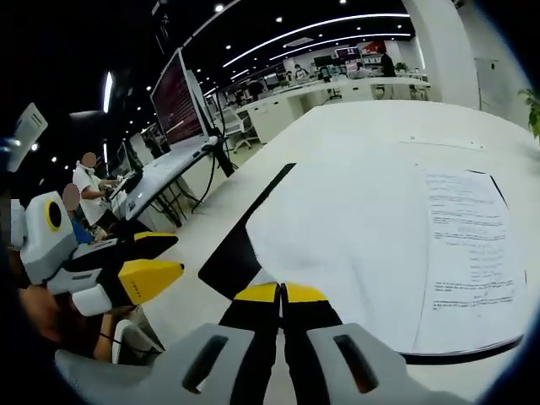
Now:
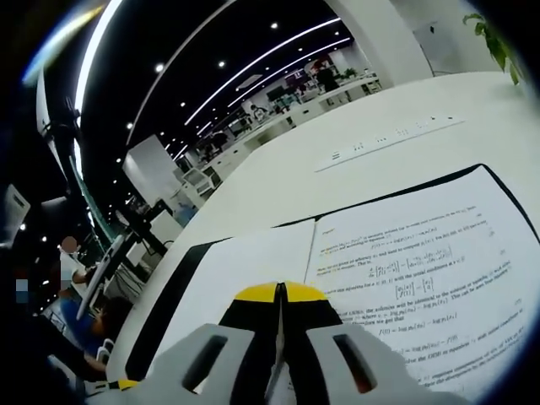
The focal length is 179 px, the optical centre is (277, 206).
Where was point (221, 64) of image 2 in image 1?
[279, 19]
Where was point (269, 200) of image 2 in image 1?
[369, 147]
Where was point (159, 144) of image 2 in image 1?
[193, 80]
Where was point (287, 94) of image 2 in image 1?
[332, 64]
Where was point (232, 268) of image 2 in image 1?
[364, 178]
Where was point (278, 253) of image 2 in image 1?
[399, 174]
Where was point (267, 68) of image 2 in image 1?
[320, 35]
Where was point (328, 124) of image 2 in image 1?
[395, 111]
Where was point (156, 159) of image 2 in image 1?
hidden
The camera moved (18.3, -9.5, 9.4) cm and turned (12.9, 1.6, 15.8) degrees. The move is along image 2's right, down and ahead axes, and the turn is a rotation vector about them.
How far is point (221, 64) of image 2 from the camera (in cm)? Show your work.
In image 1: (279, 19)
Lens distortion: too large to triangulate
Estimated depth ≈ 323.0 cm
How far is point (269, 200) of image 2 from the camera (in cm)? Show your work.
In image 1: (369, 147)
Lens distortion: too large to triangulate
Estimated depth ≈ 30.0 cm
